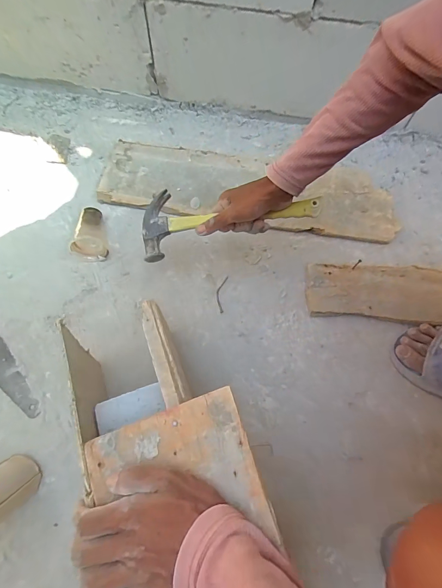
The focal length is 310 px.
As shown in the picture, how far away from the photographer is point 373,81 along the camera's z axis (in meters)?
0.333

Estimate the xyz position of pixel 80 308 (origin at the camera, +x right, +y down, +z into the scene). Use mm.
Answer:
(-256, 27, 569)

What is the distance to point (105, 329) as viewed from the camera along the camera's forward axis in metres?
0.557

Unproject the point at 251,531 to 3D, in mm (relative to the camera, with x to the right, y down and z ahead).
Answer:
(25, 197, 258)

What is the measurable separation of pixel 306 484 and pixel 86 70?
3.064ft

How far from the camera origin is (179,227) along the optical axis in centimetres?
49.3

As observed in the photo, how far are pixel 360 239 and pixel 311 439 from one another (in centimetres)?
39.4

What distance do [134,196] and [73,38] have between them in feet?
1.161

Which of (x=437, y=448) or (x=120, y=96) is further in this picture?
(x=120, y=96)

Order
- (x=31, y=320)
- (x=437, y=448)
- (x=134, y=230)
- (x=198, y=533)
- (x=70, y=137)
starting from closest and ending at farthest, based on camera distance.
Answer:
(x=198, y=533)
(x=437, y=448)
(x=31, y=320)
(x=134, y=230)
(x=70, y=137)

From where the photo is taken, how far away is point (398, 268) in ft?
1.944

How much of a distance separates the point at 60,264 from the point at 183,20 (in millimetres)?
511

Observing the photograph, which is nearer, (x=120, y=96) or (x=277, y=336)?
(x=277, y=336)

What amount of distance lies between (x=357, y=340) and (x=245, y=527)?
39.1cm

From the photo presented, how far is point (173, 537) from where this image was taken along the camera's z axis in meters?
0.261

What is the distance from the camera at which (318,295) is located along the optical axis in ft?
1.870

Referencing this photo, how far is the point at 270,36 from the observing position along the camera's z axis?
0.571m

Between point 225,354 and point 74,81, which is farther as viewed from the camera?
point 74,81

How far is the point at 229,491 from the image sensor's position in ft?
0.979

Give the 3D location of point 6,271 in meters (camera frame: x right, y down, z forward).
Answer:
(-0.407, -0.042, 0.590)

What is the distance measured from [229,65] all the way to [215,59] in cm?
3.1

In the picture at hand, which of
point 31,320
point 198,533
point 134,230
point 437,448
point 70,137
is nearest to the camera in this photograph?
point 198,533

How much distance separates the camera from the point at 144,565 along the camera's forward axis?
26.0 cm
